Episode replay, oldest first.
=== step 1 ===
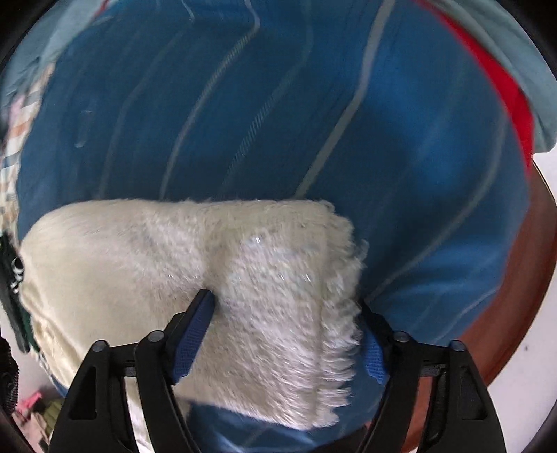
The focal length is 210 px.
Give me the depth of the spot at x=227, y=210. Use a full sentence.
The depth at the spot at x=227, y=210 is 10.2 centimeters.
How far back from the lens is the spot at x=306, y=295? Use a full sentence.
Looking through the camera, the spot at x=306, y=295 is about 8.9 centimeters away.
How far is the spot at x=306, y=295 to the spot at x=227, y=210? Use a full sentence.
The spot at x=306, y=295 and the spot at x=227, y=210 sit about 5.4 centimeters from each other.
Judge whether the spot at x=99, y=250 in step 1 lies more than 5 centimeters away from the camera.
Yes
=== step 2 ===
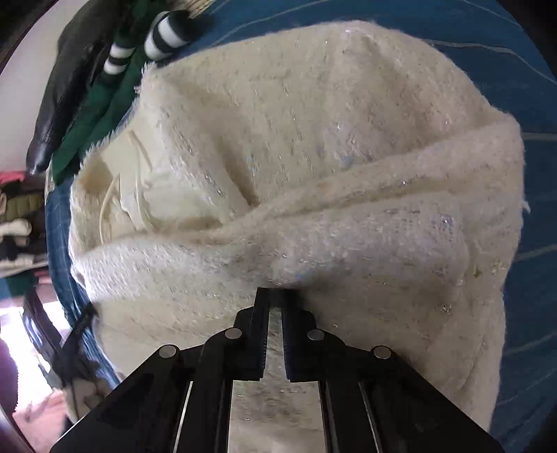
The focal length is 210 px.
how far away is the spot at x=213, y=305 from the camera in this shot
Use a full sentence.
The range from the camera to the spot at x=213, y=305 is 10.6 centimeters.
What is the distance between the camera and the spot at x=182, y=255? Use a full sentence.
The range from the camera to the spot at x=182, y=255 is 10.2 centimeters.
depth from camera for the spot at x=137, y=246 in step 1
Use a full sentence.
The distance from the camera to the spot at x=137, y=246 in step 1 is 11.9 centimeters.
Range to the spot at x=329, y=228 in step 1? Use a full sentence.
The spot at x=329, y=228 in step 1 has a depth from the camera of 9.0 centimeters.
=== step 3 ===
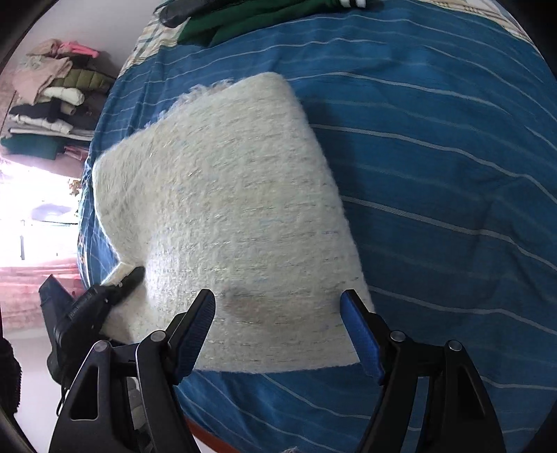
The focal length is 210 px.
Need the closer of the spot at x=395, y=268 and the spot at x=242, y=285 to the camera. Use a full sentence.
Of the spot at x=395, y=268 and the spot at x=242, y=285, the one in front from the camera's view is the spot at x=242, y=285.
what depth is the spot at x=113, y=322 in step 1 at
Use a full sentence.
Along the camera's viewing axis, the spot at x=113, y=322 in step 1 is 13.7 centimeters out.
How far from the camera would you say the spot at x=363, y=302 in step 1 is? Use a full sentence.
The picture puts the spot at x=363, y=302 in step 1 at a depth of 10.4 centimeters.
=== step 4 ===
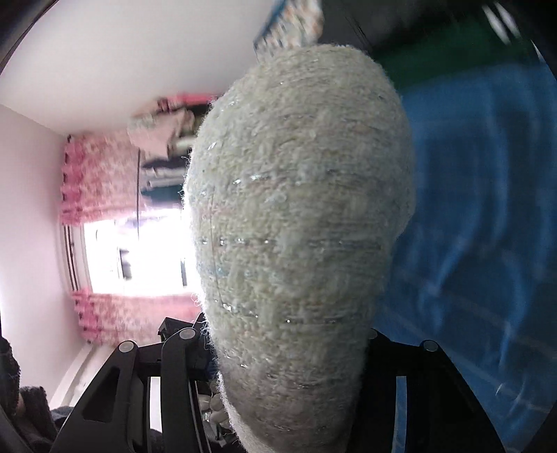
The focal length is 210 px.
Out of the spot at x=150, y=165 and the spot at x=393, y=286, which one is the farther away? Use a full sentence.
Comparing how far the spot at x=150, y=165 and the spot at x=393, y=286 are from the camera, the farther is the spot at x=150, y=165.
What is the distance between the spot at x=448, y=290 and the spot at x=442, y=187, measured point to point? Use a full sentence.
In the real scene, the spot at x=448, y=290 and the spot at x=442, y=187 are separated by 12.0 centimeters, point to point.
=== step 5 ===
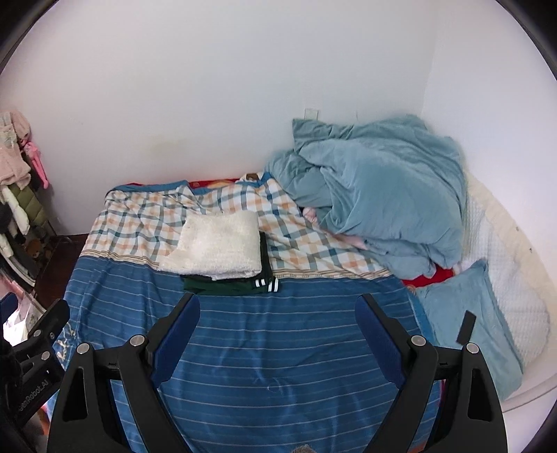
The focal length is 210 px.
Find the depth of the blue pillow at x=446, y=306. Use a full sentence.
The blue pillow at x=446, y=306 sits 73.9 centimeters from the camera.
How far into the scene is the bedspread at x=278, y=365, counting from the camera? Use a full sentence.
Seen from the camera, the bedspread at x=278, y=365 lies at a depth of 68.0 centimeters.
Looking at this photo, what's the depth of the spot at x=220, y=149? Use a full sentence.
The spot at x=220, y=149 is at a depth of 119.4 centimeters.
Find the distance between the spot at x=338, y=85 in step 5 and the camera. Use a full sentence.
The spot at x=338, y=85 in step 5 has a depth from the camera of 94.3 centimeters.
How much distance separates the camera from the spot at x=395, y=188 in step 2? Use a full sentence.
In camera coordinates, the spot at x=395, y=188 in step 2 has a depth of 7.0 centimeters.
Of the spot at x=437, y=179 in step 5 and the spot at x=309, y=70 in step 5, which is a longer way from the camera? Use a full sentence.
Ranking the spot at x=437, y=179 in step 5 and the spot at x=309, y=70 in step 5 by depth, the farther comes out as the spot at x=309, y=70 in step 5.
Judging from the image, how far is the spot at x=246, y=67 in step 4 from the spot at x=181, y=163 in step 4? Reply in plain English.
Straight-line distance, the spot at x=246, y=67 in step 4 to the spot at x=181, y=163 in step 4: 93.4 centimeters.
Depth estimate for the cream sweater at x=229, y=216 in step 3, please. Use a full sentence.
The cream sweater at x=229, y=216 in step 3 sits 14.6 centimeters from the camera.
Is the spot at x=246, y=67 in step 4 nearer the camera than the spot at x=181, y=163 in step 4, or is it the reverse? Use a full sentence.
Between the spot at x=246, y=67 in step 4 and the spot at x=181, y=163 in step 4, the lens is nearest to the spot at x=246, y=67 in step 4.
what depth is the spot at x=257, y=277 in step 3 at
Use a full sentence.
Along the camera's viewing axis, the spot at x=257, y=277 in step 3 is 14.0 centimeters out.
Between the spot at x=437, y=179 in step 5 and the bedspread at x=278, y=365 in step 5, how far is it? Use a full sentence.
In the real scene, the bedspread at x=278, y=365 in step 5 and the spot at x=437, y=179 in step 5 are separated by 103.0 centimeters, point to point.
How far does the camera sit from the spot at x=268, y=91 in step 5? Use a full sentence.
The spot at x=268, y=91 in step 5 has a depth from the camera of 96.6 centimeters.
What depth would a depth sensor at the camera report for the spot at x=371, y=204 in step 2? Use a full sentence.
The spot at x=371, y=204 in step 2 sits 7.2 centimeters from the camera.
